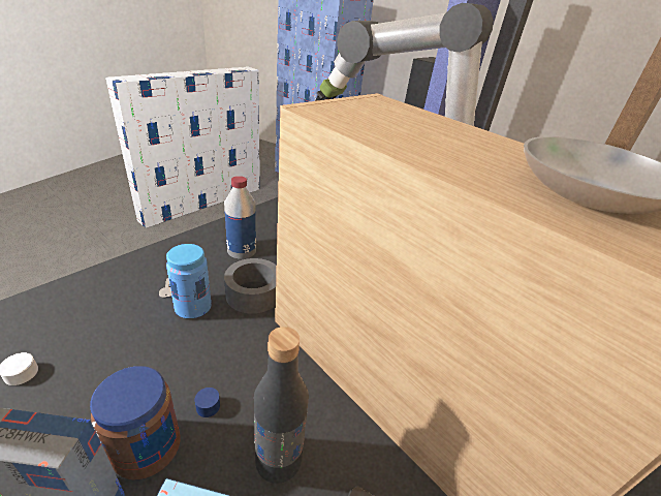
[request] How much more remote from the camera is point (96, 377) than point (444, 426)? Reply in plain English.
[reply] by 123mm
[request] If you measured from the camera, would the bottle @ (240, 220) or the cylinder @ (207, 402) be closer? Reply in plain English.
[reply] The cylinder is nearer.
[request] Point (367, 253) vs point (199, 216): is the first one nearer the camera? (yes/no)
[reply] Yes.
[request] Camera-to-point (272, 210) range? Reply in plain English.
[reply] I'd estimate 1022mm.
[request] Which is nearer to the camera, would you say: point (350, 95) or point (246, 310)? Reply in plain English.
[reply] That would be point (246, 310).
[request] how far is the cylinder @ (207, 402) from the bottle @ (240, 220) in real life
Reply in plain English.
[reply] About 370mm.
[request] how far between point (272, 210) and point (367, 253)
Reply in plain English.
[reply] About 620mm.
